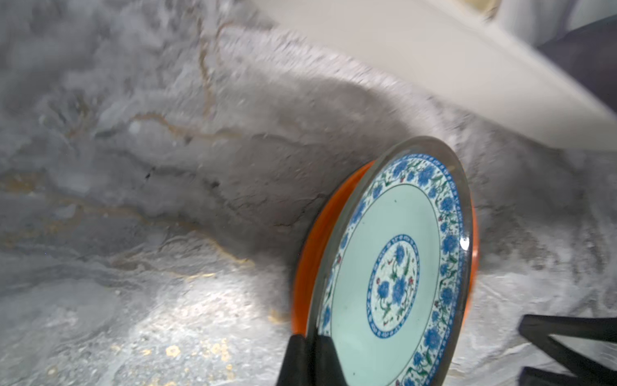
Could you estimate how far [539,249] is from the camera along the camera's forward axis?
0.285 metres

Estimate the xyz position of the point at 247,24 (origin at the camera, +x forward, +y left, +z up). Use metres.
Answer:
(0.138, 0.030, 0.078)

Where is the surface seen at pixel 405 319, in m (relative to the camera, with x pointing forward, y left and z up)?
(0.170, -0.061, -0.074)

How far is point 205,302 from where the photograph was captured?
0.470 feet

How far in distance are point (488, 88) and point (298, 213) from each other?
0.129 metres

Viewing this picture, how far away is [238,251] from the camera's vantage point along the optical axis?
0.148 metres

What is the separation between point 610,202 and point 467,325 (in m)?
0.289

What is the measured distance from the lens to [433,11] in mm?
100

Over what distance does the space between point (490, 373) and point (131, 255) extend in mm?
329

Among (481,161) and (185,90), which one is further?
(481,161)

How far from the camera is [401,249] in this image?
159 mm

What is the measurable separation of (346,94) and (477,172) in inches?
5.48

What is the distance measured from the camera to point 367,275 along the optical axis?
144mm

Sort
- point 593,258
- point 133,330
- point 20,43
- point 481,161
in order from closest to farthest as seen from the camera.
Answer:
1. point 20,43
2. point 133,330
3. point 481,161
4. point 593,258

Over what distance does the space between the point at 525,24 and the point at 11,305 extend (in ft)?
1.216

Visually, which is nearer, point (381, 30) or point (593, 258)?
point (381, 30)

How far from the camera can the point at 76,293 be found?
0.120 meters

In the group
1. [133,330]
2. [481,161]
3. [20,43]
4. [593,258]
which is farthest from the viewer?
[593,258]

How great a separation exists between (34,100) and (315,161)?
12.3cm

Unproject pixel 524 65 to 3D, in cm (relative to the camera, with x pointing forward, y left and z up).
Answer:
(12.1, -9.7, 5.3)

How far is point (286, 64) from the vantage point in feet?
0.488

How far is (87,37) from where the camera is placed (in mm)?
113

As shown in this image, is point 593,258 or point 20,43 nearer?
point 20,43
